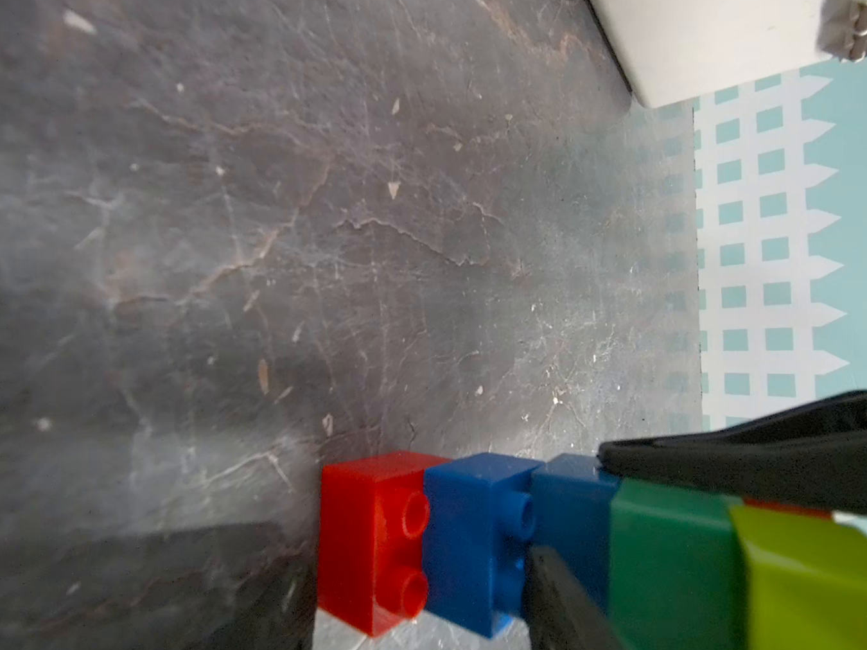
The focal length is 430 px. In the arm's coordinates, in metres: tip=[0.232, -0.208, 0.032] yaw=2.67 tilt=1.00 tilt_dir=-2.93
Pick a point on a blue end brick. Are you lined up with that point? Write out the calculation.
Blue end brick: at (481, 525)
Spot straight below the gripper: (405, 573)
Gap right in the image: about 0.009 m
Gap up in the image: about 0.010 m
Image right, in the arm's axes = (cos(yaw), sin(yaw)) = (cos(2.67), sin(2.67)) = (-0.891, 0.454)
Image up, in the arm's axes = (-sin(yaw), cos(yaw)) = (-0.454, -0.891)
Move = gap right * image right + gap up * image up = 0.009 * (-0.891, 0.454) + 0.010 * (-0.454, -0.891) = (-0.013, -0.005) m
Target = tip + move = (0.232, -0.208) + (-0.013, -0.005) = (0.219, -0.213) m
Length of the move = sqrt((-0.013)^2 + (-0.005)^2) = 0.014 m
Lined up (within 0.02 m)? 0.014 < 0.02, so yes
